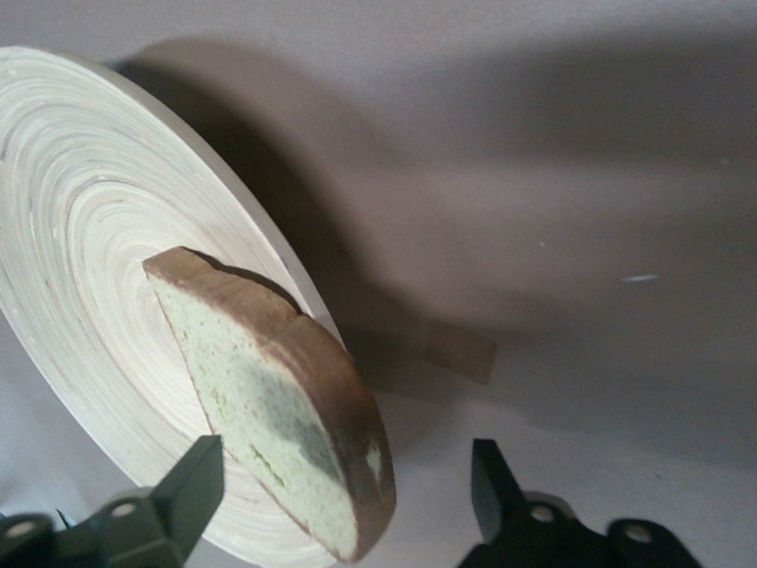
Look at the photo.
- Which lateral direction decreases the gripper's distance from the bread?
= left
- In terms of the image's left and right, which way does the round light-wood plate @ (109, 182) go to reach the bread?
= right
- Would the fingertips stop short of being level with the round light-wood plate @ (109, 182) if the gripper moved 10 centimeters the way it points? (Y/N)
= N.
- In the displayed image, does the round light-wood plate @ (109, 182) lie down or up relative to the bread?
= up
